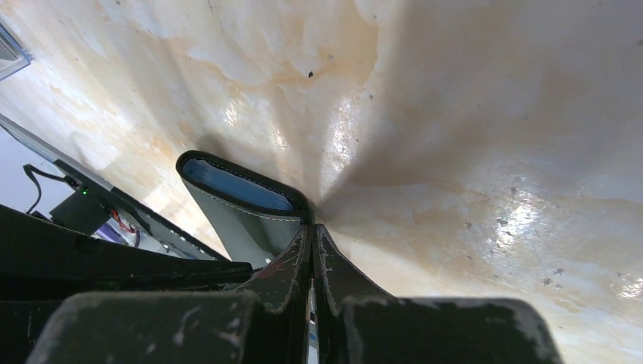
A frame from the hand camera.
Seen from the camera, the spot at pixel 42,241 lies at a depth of 10 cm.
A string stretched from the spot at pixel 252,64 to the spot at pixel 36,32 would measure 16 cm.
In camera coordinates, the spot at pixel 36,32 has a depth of 18 cm.
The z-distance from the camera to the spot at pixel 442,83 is 7 cm.
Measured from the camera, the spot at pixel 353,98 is 9 cm away.
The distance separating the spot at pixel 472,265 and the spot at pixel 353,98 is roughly 7 cm.
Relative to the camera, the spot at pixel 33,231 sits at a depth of 10 cm.
